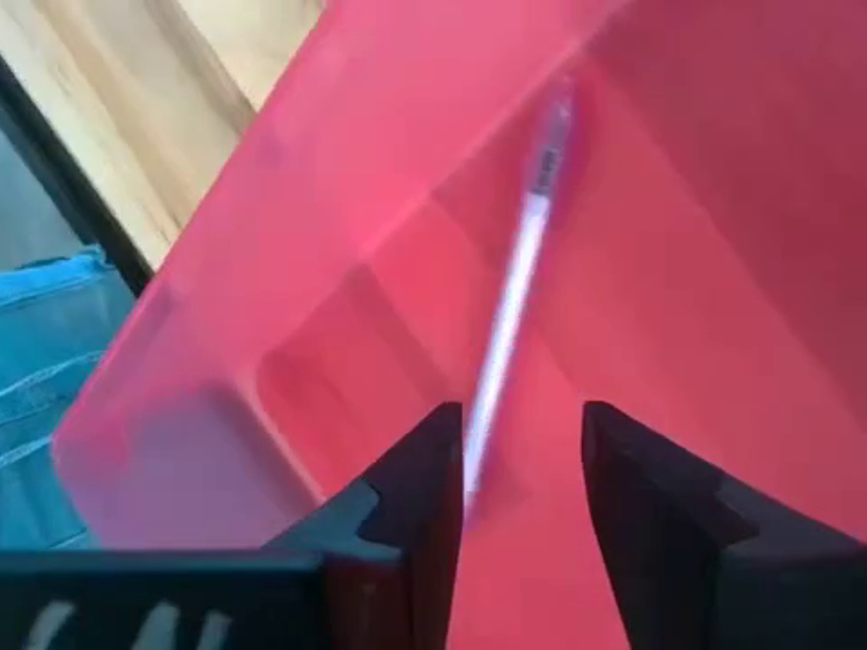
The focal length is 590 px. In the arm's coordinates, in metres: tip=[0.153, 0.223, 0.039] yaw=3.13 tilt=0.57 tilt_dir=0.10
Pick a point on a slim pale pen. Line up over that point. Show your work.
Slim pale pen: at (515, 287)
Spot straight below the gripper: (613, 342)
Error right in the picture ≈ -0.026 m
Error up in the picture ≈ 0.010 m
Picture right, in the arm's axes = (cos(yaw), sin(yaw)) = (cos(3.13), sin(3.13)) = (-1.000, 0.012)
Picture up, in the arm's axes = (-sin(yaw), cos(yaw)) = (-0.012, -1.000)
Move = error right × picture right + error up × picture up = -0.026 × (-1.000, 0.012) + 0.010 × (-0.012, -1.000) = (0.026, -0.010) m
Goal = tip + move = (0.153, 0.223) + (0.026, -0.010) = (0.179, 0.213) m
Length of the move = √(0.026² + (-0.010)²) = 0.028 m
Lined up before moving (within 0.02 m)? 0.028 ≥ 0.02, so no
